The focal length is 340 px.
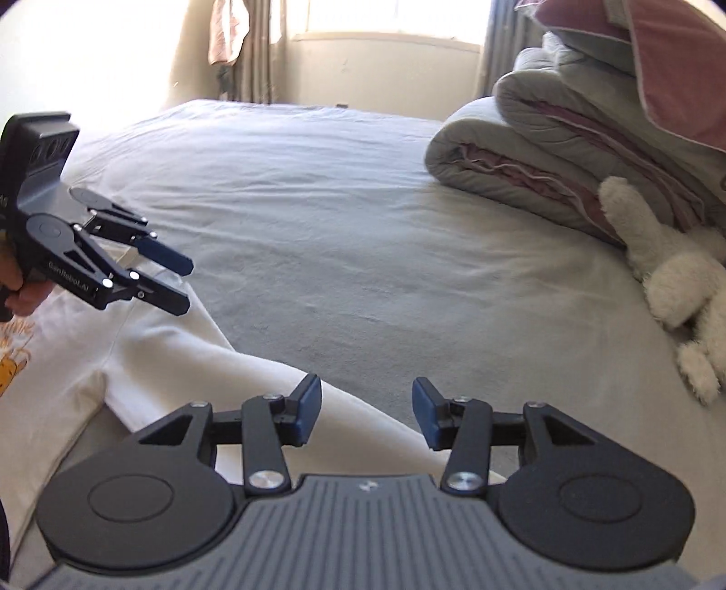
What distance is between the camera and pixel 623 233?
34.0 cm

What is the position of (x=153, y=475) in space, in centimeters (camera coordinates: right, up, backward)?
(-4.2, -3.4, -5.1)

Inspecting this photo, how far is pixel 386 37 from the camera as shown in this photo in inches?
69.93

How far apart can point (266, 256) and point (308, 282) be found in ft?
0.199

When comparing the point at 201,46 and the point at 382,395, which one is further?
the point at 201,46

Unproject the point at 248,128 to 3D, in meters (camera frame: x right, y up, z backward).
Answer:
(-0.342, 0.506, -0.851)

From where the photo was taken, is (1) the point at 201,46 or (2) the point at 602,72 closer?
(2) the point at 602,72

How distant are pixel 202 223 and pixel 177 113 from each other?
50.93 inches

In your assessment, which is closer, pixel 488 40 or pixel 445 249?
pixel 445 249

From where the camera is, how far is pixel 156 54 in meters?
1.465

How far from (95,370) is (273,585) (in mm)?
236

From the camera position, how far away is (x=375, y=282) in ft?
0.977

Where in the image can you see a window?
(386, 17)

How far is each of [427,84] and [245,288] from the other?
2227 mm

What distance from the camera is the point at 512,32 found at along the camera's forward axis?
139.5 cm

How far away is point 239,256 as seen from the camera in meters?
0.319

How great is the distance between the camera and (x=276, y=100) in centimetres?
214.4

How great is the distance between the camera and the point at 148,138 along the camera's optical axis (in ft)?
2.803
